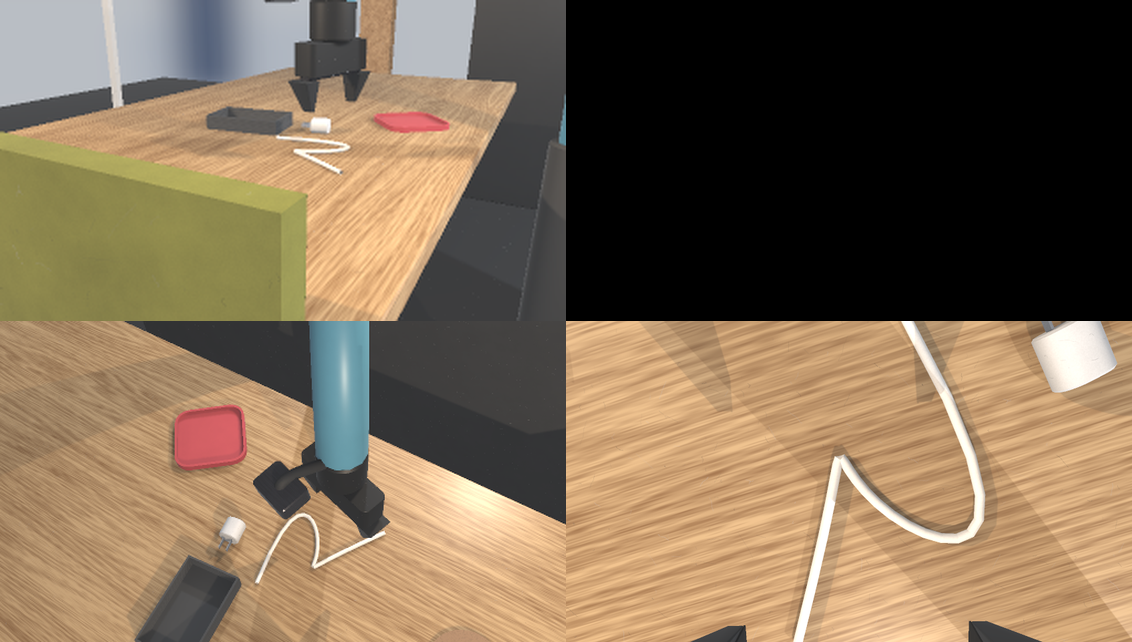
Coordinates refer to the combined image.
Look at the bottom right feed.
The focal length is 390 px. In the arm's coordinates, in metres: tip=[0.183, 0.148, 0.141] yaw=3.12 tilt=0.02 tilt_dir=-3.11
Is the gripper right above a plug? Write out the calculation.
Plug: pixel (1073, 354)
Spot straight below the gripper: (852, 563)
Gap right in the image ≈ 0.112 m
Gap up in the image ≈ 0.117 m
Image right, in the arm's axes = (cos(yaw), sin(yaw)) = (cos(3.12), sin(3.12)) = (-1.000, 0.022)
Image up, in the arm's axes = (-sin(yaw), cos(yaw)) = (-0.022, -1.000)
Move = gap right × image right + gap up × image up = 0.112 × (-1.000, 0.022) + 0.117 × (-0.022, -1.000) = (-0.115, -0.115) m
Goal = tip + move = (0.183, 0.148) + (-0.115, -0.115) = (0.068, 0.033) m
Distance to move = √((-0.115)² + (-0.115)²) = 0.163 m
Lined up (within 0.02 m)? 0.163 ≥ 0.02, so no
